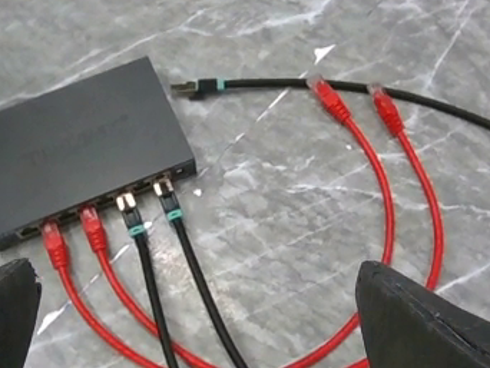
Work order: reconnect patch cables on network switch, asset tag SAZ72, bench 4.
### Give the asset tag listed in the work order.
SAZ72

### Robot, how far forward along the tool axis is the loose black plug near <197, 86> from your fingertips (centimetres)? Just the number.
27.8

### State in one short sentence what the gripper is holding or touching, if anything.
The gripper isn't holding anything.

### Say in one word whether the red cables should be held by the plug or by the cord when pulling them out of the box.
Plug

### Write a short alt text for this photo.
Network switch with red and black cables

